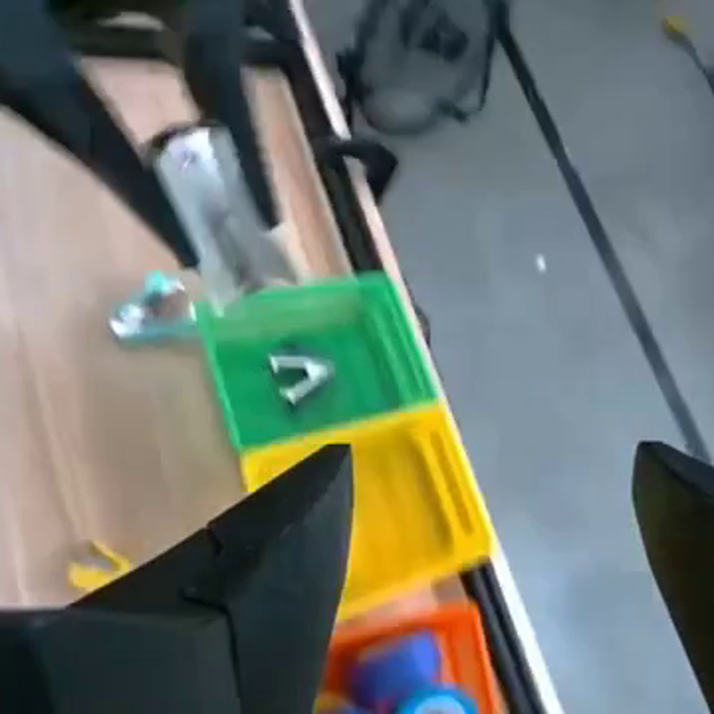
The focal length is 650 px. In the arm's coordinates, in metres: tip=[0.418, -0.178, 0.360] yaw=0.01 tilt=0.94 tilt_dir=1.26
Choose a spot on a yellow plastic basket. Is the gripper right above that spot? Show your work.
Yellow plastic basket: at (419, 528)
Going straight down, the gripper lands at: (227, 651)
Offset right in the picture ≈ 0.127 m
Offset up in the picture ≈ 0.092 m
Picture right, in the arm's axes = (cos(yaw), sin(yaw)) = (cos(0.01), sin(0.01)) = (1.000, 0.010)
Picture up, in the arm's axes = (-sin(yaw), cos(yaw)) = (-0.010, 1.000)
Move = offset right × picture right + offset up × picture up = 0.127 × (1.000, 0.010) + 0.092 × (-0.010, 1.000) = (0.126, 0.093) m
Target = tip + move = (0.418, -0.178) + (0.126, 0.093) = (0.544, -0.085) m
Distance to move = √(0.126² + 0.093²) = 0.157 m
Lined up (within 0.02 m)? 0.157 ≥ 0.02, so no
